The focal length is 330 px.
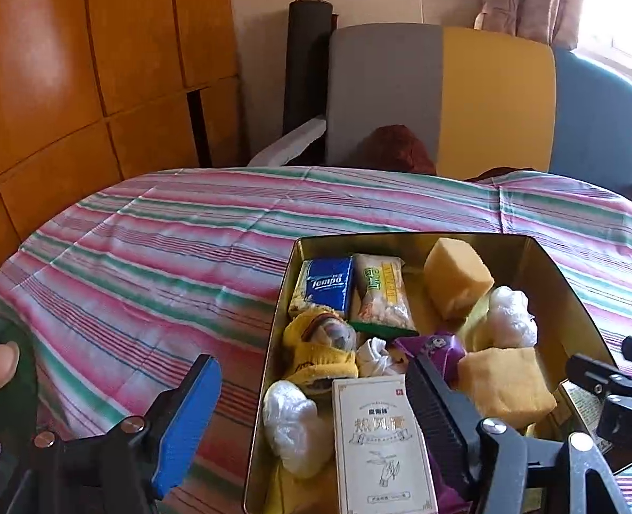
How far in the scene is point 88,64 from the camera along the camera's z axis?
2.042ft

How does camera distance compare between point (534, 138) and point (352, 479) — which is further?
point (534, 138)

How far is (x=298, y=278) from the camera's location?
1.072 feet

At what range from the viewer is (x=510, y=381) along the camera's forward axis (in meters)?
0.187

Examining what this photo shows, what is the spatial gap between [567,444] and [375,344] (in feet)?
0.624

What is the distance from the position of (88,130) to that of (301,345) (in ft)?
2.876

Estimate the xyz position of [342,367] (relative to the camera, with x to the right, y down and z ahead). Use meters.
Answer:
(0.019, 0.079, 0.224)

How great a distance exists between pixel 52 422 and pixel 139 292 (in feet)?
0.648

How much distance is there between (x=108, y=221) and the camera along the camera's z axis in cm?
54.4

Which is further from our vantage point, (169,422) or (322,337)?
(322,337)

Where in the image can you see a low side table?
[19,399]

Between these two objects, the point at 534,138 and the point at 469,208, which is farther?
the point at 534,138

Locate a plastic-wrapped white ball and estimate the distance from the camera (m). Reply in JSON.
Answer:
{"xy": [511, 317], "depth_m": 0.240}

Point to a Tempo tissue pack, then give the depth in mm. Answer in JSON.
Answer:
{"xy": [325, 284], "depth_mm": 310}

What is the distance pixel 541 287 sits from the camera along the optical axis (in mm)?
296

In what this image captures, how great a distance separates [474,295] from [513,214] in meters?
0.288

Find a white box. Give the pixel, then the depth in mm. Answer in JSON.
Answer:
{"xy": [381, 447], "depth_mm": 159}

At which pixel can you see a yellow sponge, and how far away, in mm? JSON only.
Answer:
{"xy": [457, 276], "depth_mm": 267}

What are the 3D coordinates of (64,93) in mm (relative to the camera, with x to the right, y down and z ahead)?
(-649, -437, 586)

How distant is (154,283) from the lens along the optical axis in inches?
14.99

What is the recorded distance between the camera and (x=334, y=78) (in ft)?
3.251

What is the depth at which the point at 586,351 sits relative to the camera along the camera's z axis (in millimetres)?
208

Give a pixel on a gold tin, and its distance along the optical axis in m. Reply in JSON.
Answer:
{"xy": [564, 282], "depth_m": 0.253}
